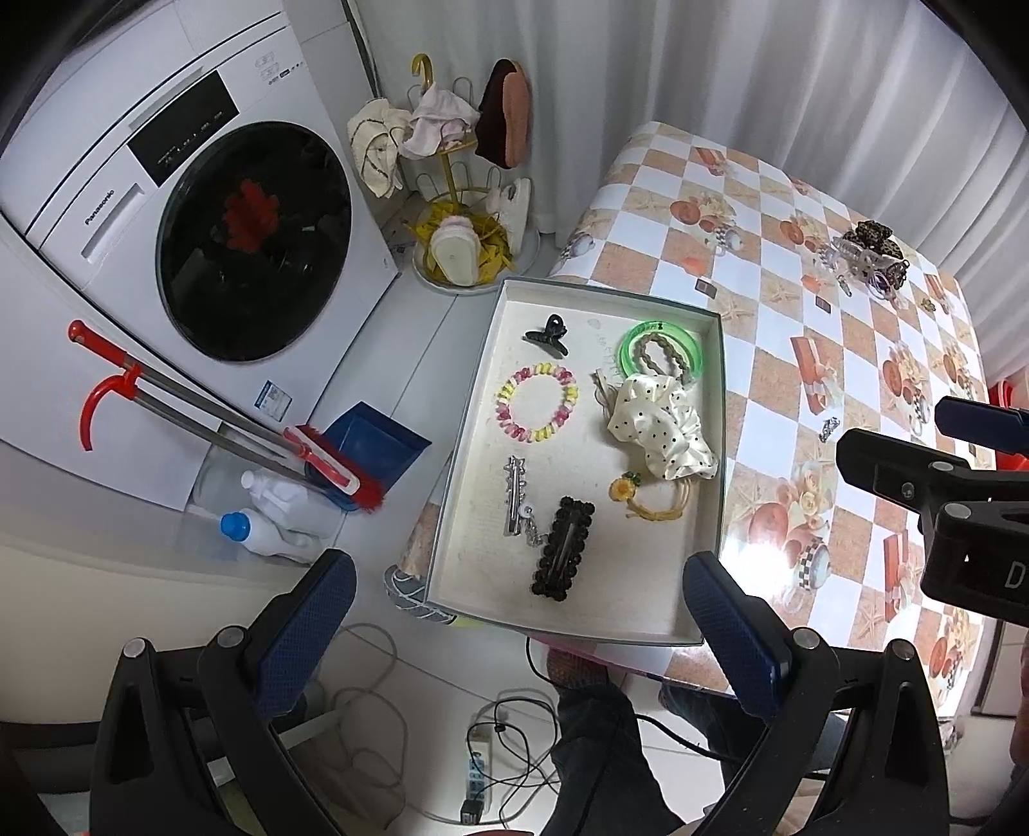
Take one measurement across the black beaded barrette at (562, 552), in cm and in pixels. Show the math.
Actual span ~ 8.1 cm
Opposite edges: (547, 597), (580, 500)
Span in the image = sqrt((580 - 547)**2 + (597 - 500)**2) = 102 px
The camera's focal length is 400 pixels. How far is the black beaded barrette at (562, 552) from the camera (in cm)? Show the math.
Depth = focal length * actual span / span in the image = 400 * 8.1 / 102 = 31.8 cm
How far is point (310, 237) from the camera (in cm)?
69.7
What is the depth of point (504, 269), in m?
1.094
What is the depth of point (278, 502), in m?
0.711
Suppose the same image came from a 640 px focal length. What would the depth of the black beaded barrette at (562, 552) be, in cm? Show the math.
Depth = focal length * actual span / span in the image = 640 * 8.1 / 102 = 50.8 cm
